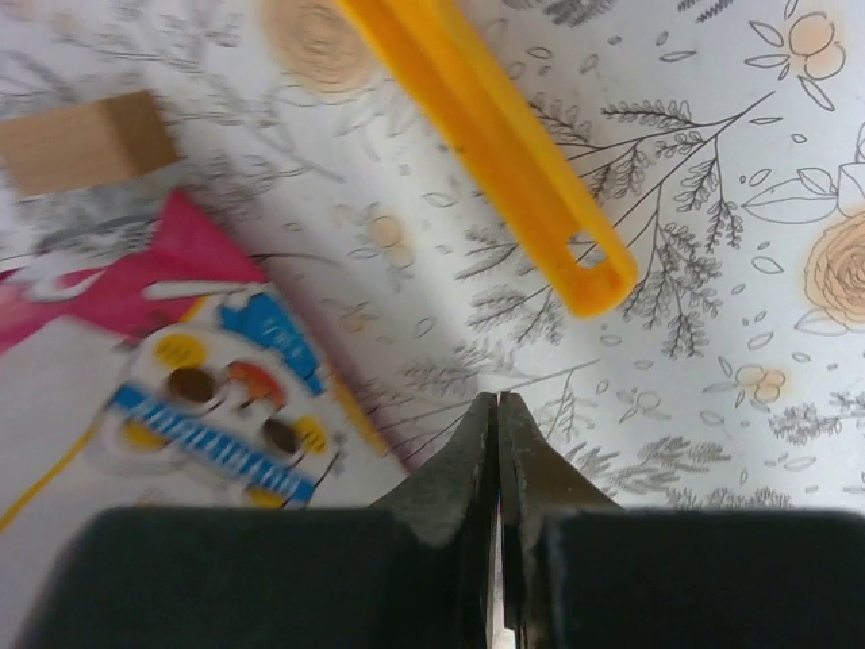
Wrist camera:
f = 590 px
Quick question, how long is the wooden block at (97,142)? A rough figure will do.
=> 5cm.
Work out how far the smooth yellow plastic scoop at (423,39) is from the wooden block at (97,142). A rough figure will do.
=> Estimated: 11cm.
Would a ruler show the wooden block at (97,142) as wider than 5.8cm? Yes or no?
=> No.
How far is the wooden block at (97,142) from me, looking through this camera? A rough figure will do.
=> It's about 18cm away.
